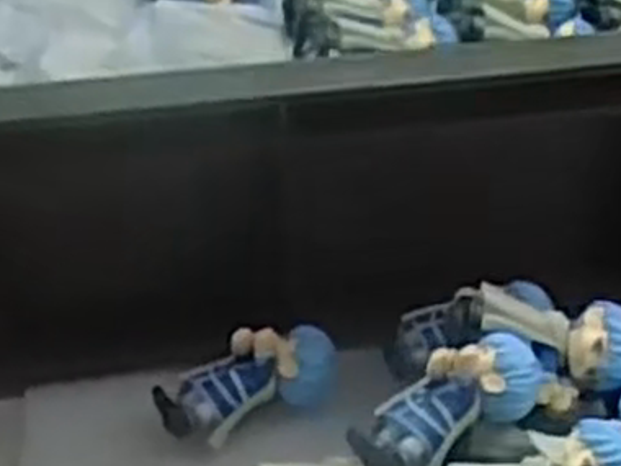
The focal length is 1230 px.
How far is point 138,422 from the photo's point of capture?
43.6 centimetres

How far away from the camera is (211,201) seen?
414mm

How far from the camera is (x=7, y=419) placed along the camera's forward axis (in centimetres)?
44.8

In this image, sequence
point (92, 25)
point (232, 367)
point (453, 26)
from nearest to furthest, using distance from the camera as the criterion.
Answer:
point (232, 367) → point (453, 26) → point (92, 25)

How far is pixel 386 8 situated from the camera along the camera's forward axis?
1.785 feet

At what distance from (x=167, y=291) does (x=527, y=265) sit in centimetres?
13.7

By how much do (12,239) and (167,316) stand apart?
62 mm

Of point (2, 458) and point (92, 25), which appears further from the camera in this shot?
point (92, 25)

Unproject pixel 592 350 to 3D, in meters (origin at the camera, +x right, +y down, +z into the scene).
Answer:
(0.091, 0.038, 0.391)

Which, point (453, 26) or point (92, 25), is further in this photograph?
point (92, 25)

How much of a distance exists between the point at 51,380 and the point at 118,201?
82mm

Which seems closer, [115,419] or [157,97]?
[157,97]

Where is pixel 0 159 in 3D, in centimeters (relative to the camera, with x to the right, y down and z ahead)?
(-9.6, -2.3, 39.4)

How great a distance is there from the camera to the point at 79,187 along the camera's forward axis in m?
0.40

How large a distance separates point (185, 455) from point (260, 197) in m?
0.09

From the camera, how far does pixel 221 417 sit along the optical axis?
423 millimetres

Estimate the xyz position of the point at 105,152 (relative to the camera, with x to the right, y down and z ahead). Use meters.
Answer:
(-0.065, -0.025, 0.398)

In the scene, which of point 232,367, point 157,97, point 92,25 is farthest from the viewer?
point 92,25

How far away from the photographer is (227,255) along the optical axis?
0.43 m

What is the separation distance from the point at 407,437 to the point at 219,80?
12.5cm

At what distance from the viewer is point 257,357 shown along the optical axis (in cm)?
42.8

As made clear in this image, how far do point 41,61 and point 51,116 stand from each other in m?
0.18

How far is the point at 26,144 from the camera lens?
39.2 cm
